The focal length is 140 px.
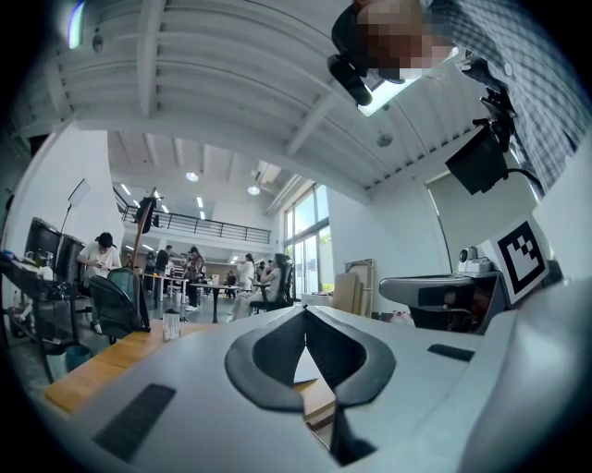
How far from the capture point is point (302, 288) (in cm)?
472.0

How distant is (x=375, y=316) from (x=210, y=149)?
23.581 feet

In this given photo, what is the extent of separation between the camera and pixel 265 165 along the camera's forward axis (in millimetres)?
4685

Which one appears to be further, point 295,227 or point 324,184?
point 295,227

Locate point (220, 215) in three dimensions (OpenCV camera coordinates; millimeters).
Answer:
(-3708, -941, 5927)

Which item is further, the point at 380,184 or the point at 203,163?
the point at 203,163

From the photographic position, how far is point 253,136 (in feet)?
4.982

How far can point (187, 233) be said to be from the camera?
5031mm

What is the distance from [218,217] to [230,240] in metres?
1.222

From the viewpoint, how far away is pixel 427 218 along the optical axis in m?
1.824

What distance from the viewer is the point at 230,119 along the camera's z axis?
1.331 m

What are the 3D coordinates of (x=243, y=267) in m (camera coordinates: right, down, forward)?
(-1.392, 0.770, 3.230)

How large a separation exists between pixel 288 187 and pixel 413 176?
14.326ft

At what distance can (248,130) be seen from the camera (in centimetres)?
147.9

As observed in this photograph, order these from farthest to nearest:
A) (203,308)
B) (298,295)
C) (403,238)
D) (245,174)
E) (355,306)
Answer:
(245,174), (298,295), (203,308), (355,306), (403,238)

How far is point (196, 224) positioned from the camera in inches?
208.95

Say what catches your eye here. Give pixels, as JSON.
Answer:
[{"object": "book", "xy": [303, 368]}]

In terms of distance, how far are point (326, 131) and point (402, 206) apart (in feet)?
6.104
